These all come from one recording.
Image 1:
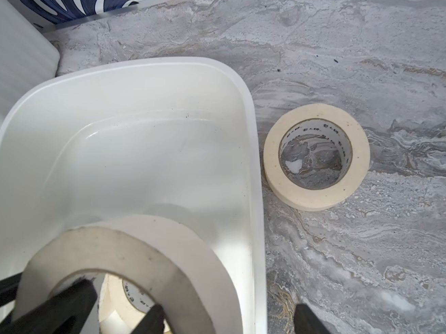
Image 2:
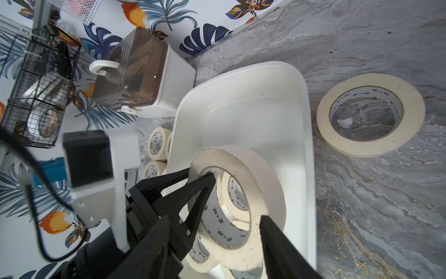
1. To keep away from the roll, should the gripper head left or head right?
Left
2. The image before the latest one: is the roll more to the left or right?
Right
